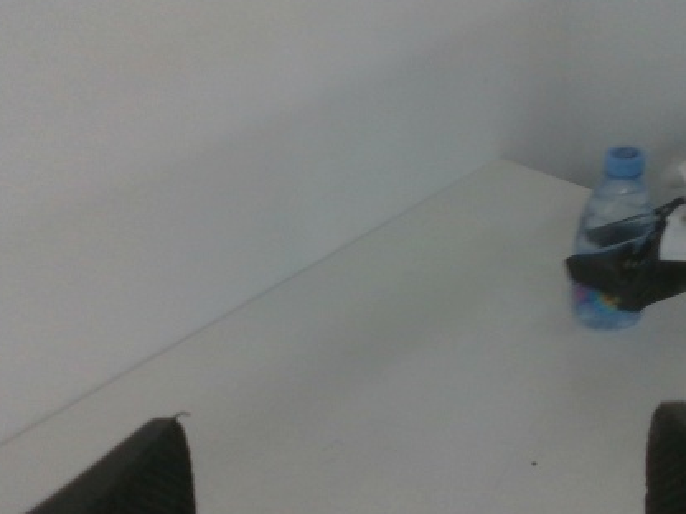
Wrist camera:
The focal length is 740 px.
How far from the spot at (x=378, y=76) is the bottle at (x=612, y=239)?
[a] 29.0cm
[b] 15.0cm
[a]

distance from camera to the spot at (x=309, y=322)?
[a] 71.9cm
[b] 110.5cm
[a]

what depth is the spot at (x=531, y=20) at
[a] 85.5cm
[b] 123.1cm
[a]

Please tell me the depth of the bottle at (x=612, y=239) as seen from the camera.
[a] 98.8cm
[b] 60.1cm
[b]

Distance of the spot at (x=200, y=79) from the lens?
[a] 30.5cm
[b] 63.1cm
[b]

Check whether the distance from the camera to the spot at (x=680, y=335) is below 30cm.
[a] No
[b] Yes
[a]

